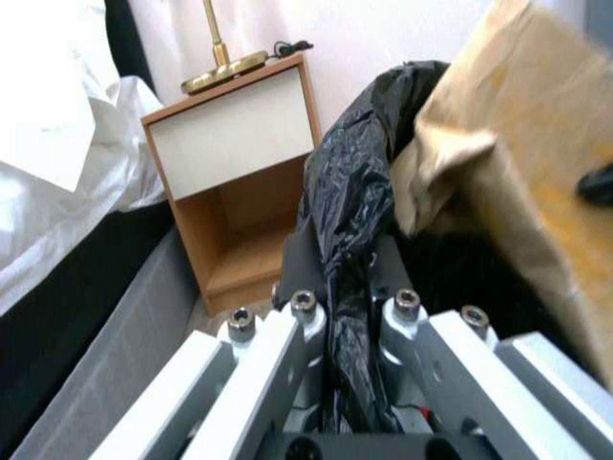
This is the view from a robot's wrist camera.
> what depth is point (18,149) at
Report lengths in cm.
It's about 42.0 centimetres away.
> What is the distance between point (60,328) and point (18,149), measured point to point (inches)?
I'd say 8.8 inches.
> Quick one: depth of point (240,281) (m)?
It's 0.853 metres away.
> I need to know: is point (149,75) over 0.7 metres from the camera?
Yes
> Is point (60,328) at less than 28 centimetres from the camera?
No
